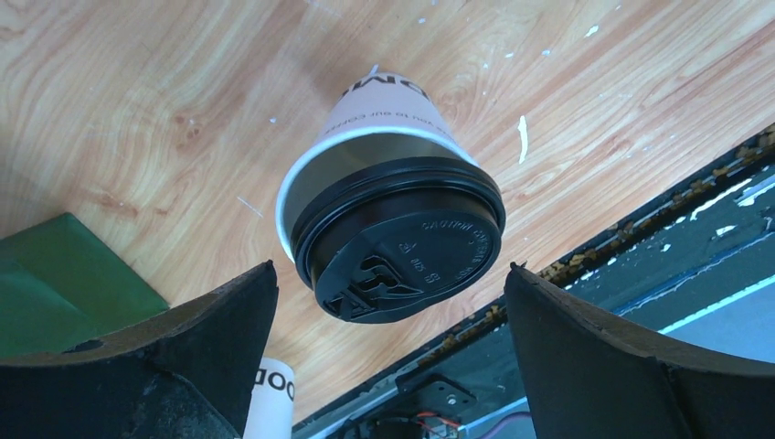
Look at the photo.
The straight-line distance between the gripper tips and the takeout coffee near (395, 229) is 0.8 in.
